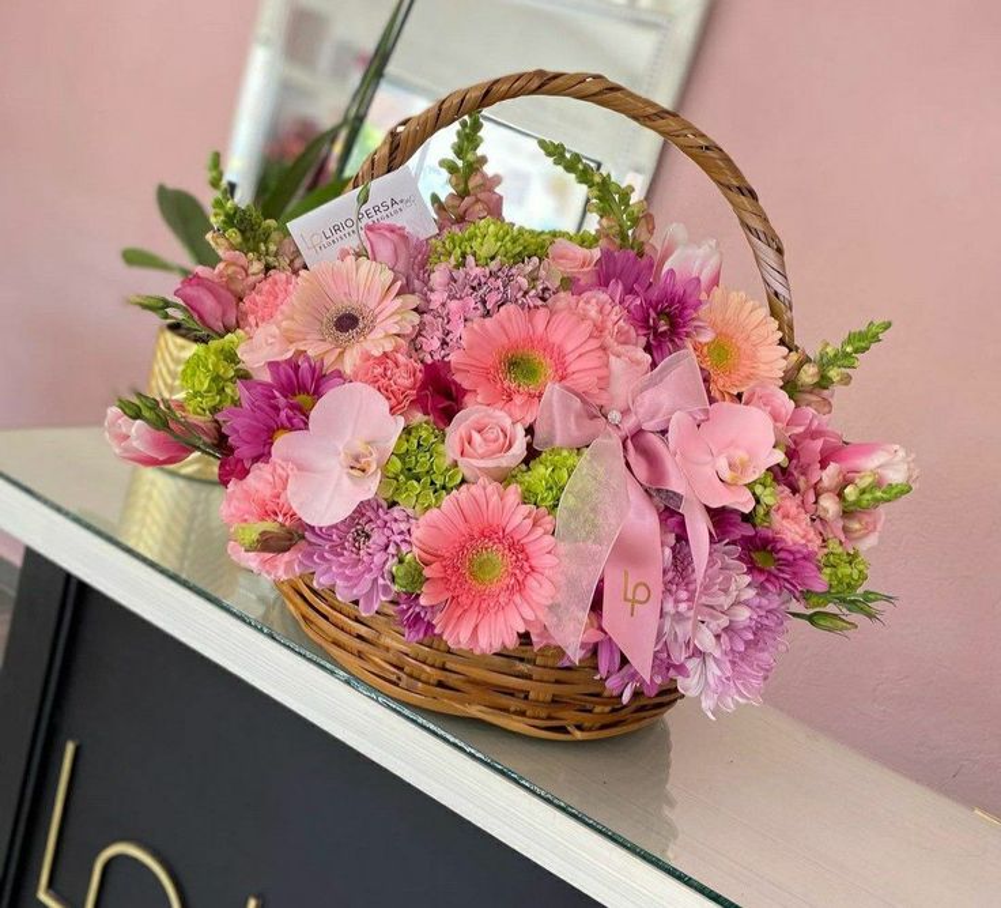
> What's the camera depth reading for the gift card in flowers? Report lengths in inches. Answer in JSON.
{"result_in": 40.1}
> what is distance of the floral arrangement to the camera
Report lengths in inches. Answer in JSON.
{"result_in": 36.1}
> Can you tell how far the wicker basket is from the camera? Report lengths in inches. Answer in JSON.
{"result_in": 36.8}
> Give me the depth of the pink satin ribbon bow. Report lengths in inches. Answer in JSON.
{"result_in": 35.4}
